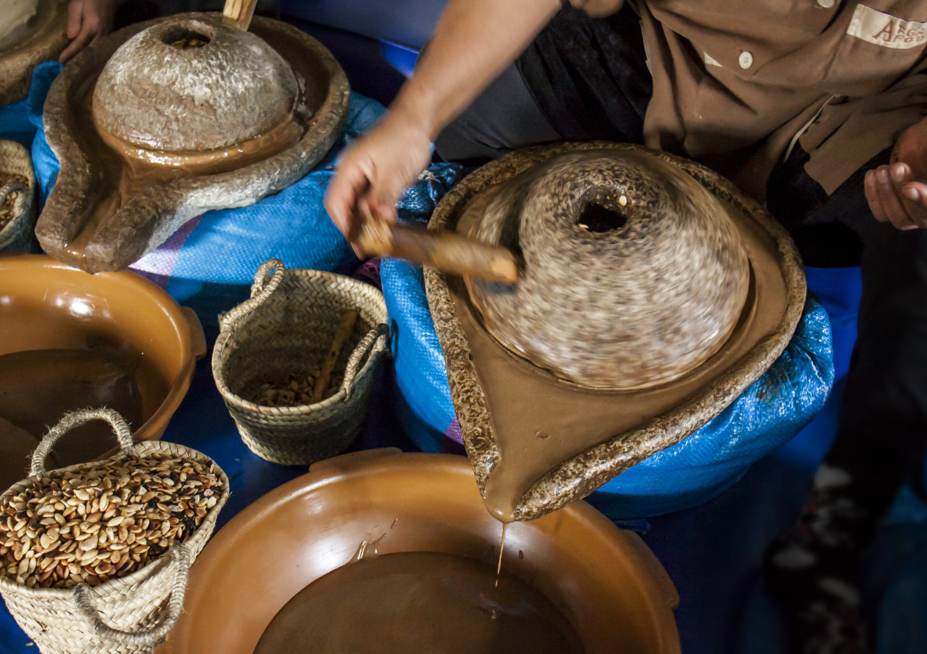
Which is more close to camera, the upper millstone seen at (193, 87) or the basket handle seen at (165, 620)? basket handle
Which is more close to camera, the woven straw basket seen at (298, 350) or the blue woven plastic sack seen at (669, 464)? blue woven plastic sack
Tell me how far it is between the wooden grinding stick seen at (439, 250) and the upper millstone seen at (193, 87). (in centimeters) 47.4
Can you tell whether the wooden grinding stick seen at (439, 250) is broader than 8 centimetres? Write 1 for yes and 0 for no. 0
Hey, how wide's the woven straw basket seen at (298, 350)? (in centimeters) 18.7
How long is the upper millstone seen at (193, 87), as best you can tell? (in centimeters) 23.5
